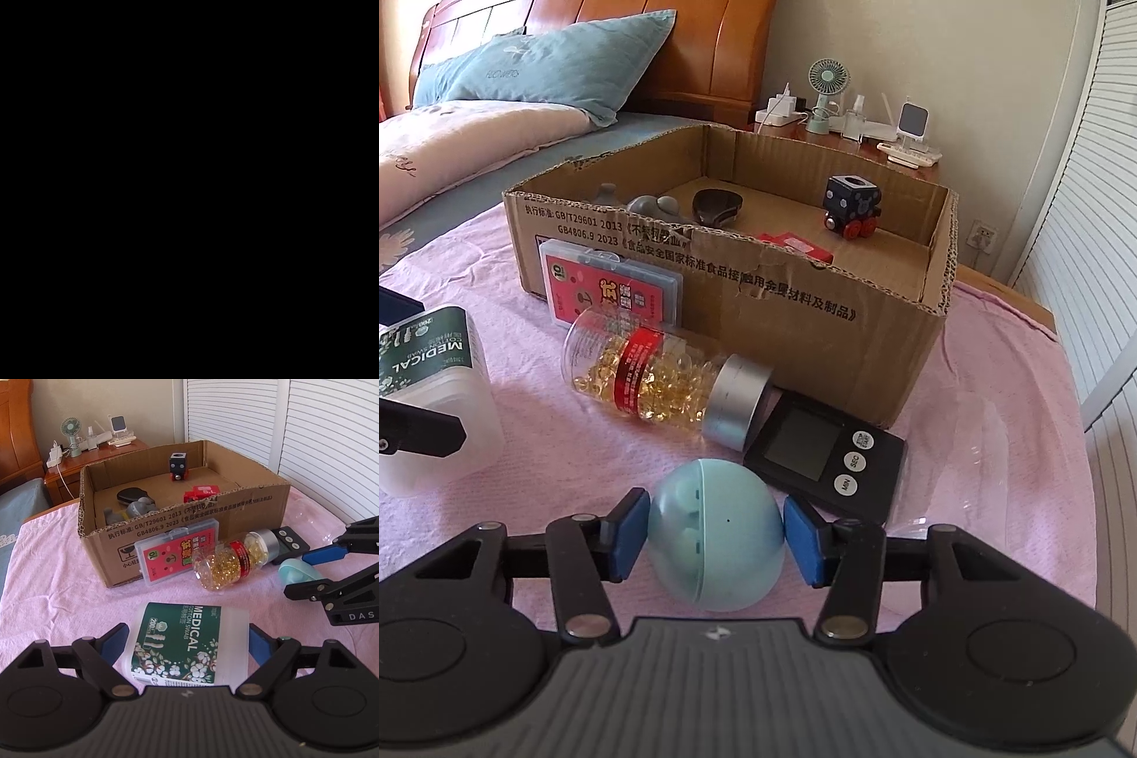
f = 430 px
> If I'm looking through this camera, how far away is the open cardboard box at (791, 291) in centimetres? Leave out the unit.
18.5
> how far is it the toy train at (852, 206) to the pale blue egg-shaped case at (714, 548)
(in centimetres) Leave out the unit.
28.8
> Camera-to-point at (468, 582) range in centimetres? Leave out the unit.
5.5
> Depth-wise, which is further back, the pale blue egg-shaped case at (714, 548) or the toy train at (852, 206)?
toy train
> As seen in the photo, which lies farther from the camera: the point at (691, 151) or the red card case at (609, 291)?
point at (691, 151)
